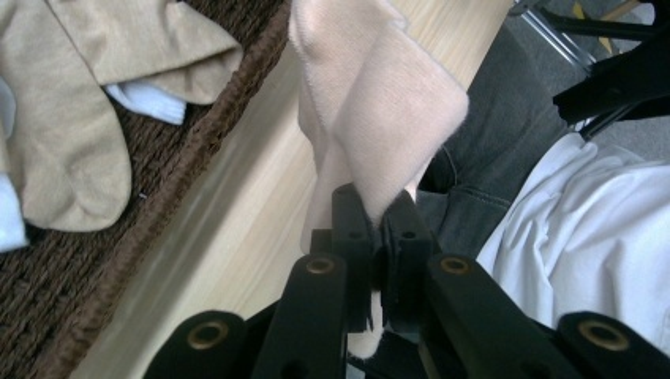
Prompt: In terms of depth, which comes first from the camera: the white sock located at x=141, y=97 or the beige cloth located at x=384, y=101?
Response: The beige cloth.

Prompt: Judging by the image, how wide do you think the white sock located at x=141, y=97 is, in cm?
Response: 1.9cm.

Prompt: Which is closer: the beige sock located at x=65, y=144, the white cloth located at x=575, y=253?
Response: The beige sock.

